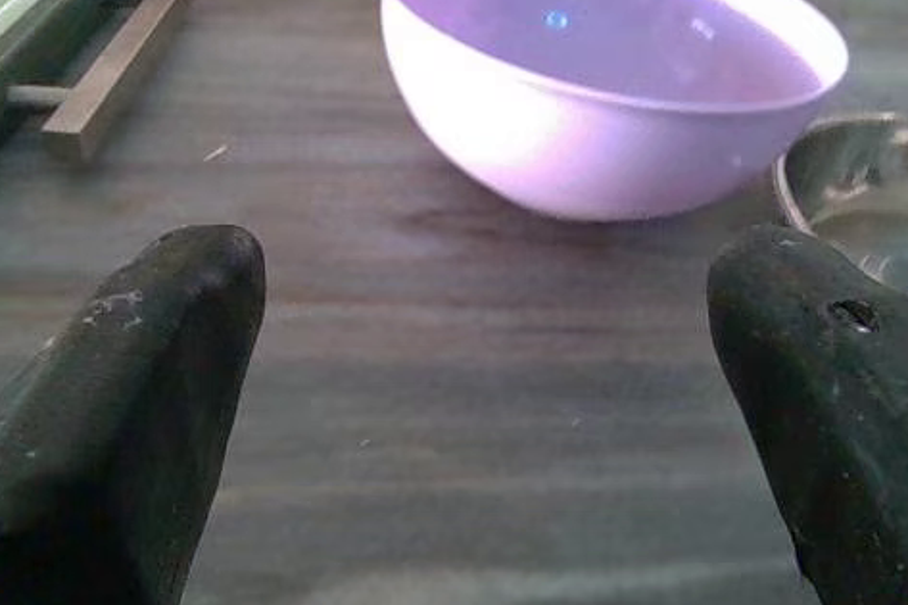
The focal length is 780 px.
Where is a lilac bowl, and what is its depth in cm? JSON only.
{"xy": [607, 60], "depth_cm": 28.2}
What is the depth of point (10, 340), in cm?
18.0
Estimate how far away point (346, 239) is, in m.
0.224
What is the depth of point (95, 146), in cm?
23.5
